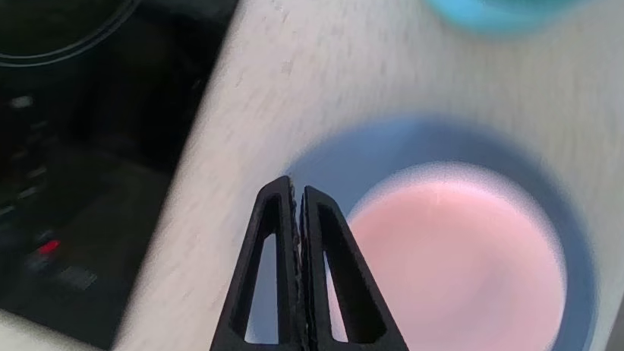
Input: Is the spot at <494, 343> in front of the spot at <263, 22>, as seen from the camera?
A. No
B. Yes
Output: B. Yes
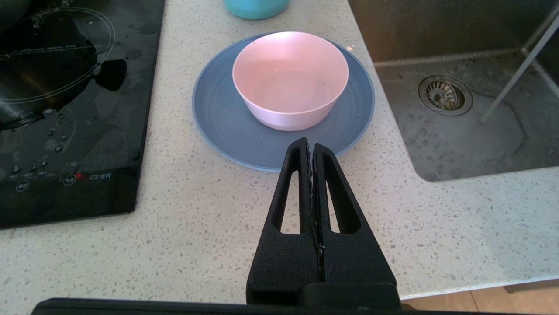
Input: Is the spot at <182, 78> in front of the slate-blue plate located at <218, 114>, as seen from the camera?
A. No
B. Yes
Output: A. No
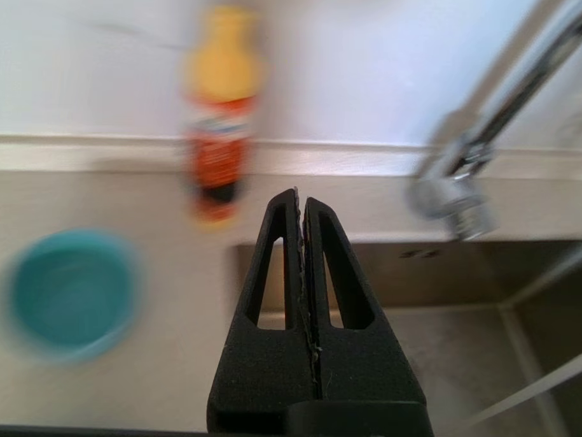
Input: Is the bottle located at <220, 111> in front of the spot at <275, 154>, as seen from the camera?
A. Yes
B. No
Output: A. Yes
